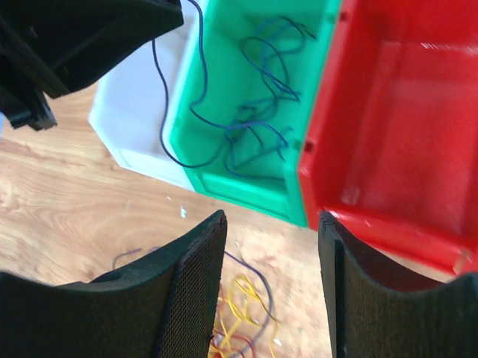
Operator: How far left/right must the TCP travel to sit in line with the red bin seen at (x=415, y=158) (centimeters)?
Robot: right by 10.7 centimeters
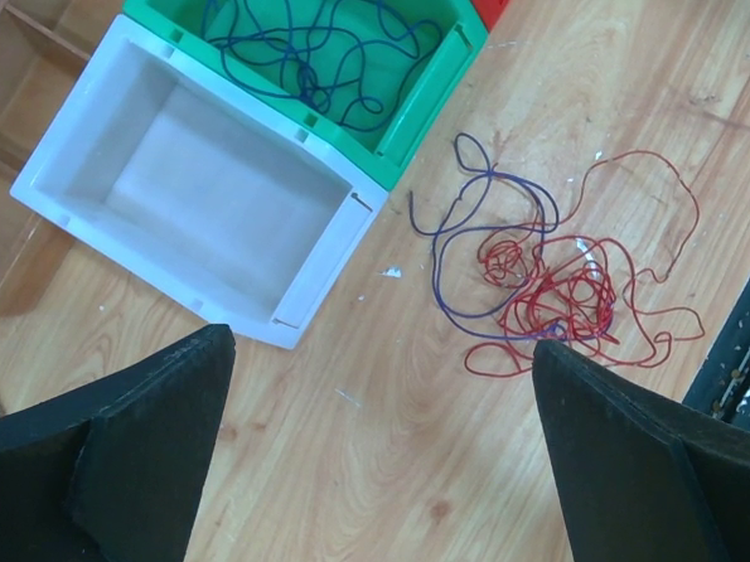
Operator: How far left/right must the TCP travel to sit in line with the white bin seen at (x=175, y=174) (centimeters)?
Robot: left by 14.8 centimeters
